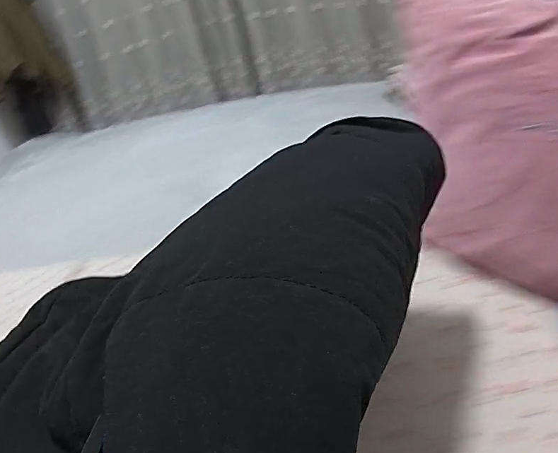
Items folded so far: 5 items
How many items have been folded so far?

5 items have been folded so far.

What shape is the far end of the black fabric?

The far end of the black fabric is rounded.

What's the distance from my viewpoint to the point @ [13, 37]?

Approx. 1.92 meters

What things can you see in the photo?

I can see black fabric, pink fabric, a pale fluffy-looking surface, a light patterned surface, grey curtain-like fabric and a brownish item at the upper left.

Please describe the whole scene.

A piece of black stitched fabric fills the foreground, resting over a light surface with faint reddish marks. Pink fabric is on the right, and a pale surface lies behind. Grey patterned fabric hangs at the back, and the picture is somewhat blurry.

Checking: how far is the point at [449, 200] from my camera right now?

Approx. 0.47 meters

